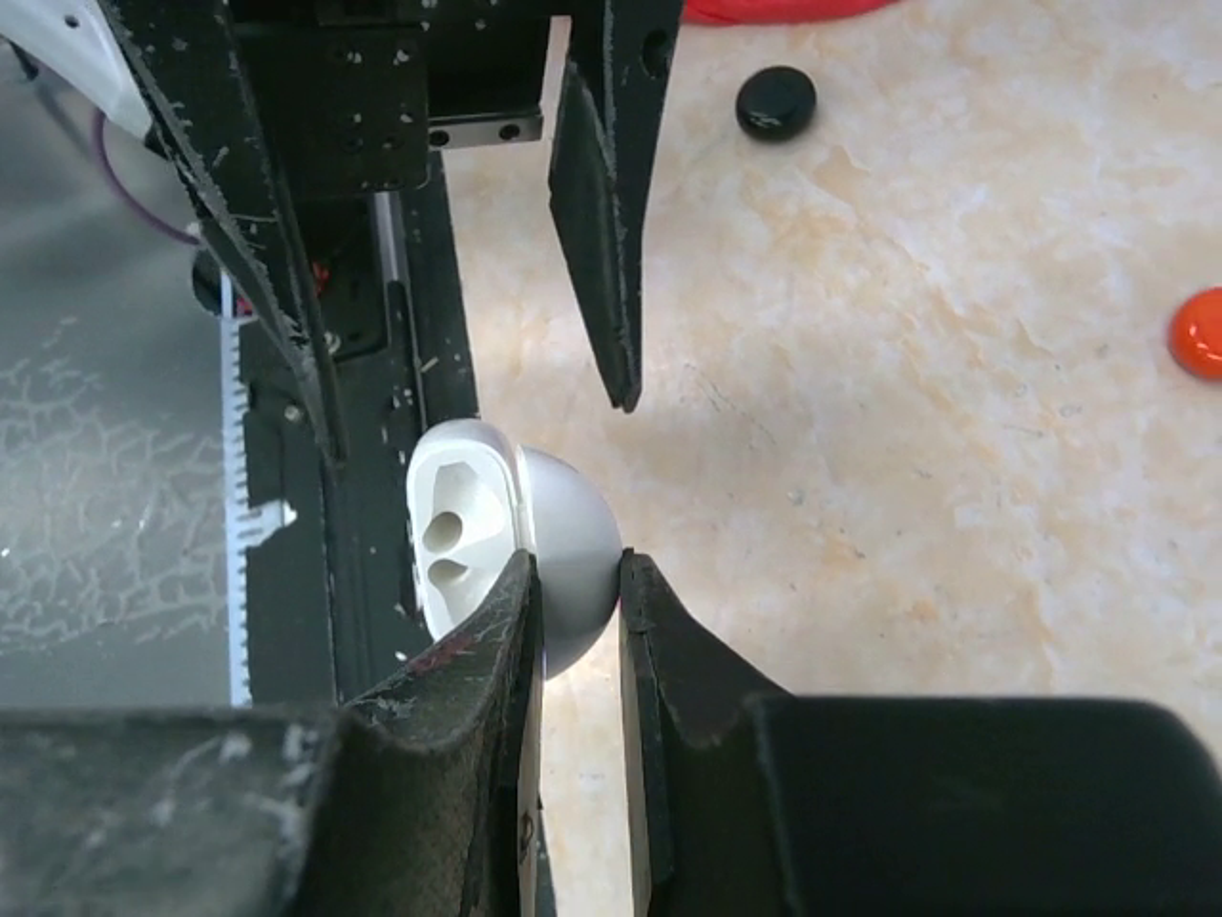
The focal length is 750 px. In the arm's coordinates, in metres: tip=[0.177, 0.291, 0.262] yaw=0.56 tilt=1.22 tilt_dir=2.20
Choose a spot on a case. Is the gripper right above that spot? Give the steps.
Case: pixel (478, 535)
Spot straight below the gripper: (592, 566)
Error right in the image ≈ -0.022 m
Error up in the image ≈ 0.005 m
Image right, in the arm's axes = (cos(yaw), sin(yaw)) = (cos(0.56), sin(0.56)) = (0.847, 0.531)
Image up, in the arm's axes = (-sin(yaw), cos(yaw)) = (-0.531, 0.847)
Move = error right * image right + error up * image up = -0.022 * (0.847, 0.531) + 0.005 * (-0.531, 0.847) = (-0.021, -0.007) m
New position = tip + move = (0.177, 0.291) + (-0.021, -0.007) = (0.156, 0.284) m
Distance to move = sqrt((-0.021)^2 + (-0.007)^2) = 0.022 m
Lined up (within 0.02 m)? 0.022 >= 0.02, so no
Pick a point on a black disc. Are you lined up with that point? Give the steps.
Black disc: pixel (776, 100)
Spot straight below the gripper: (592, 566)
Error right in the image ≈ 0.069 m
Error up in the image ≈ 0.328 m
Image right, in the arm's axes = (cos(yaw), sin(yaw)) = (cos(0.56), sin(0.56)) = (0.847, 0.531)
Image up, in the arm's axes = (-sin(yaw), cos(yaw)) = (-0.531, 0.847)
Move = error right * image right + error up * image up = 0.069 * (0.847, 0.531) + 0.328 * (-0.531, 0.847) = (-0.116, 0.314) m
New position = tip + move = (0.177, 0.291) + (-0.116, 0.314) = (0.061, 0.605) m
Distance to move = sqrt((-0.116)^2 + 0.314^2) = 0.335 m
Lined up (within 0.02 m)? 0.335 >= 0.02, so no
